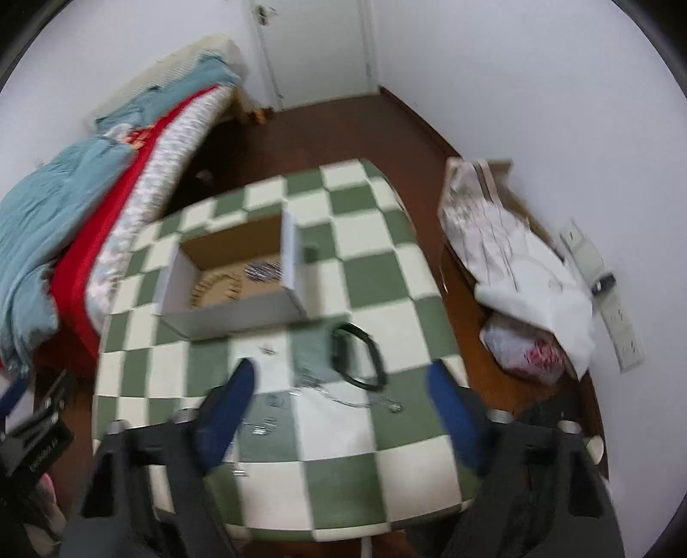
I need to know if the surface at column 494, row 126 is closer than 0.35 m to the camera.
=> nope
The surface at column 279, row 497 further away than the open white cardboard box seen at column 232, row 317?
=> nope
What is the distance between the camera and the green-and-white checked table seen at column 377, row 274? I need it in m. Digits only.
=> 0.332
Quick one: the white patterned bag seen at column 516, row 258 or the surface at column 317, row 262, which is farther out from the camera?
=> white patterned bag seen at column 516, row 258
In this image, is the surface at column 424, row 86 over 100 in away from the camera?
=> nope
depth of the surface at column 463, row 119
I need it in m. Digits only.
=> 0.918
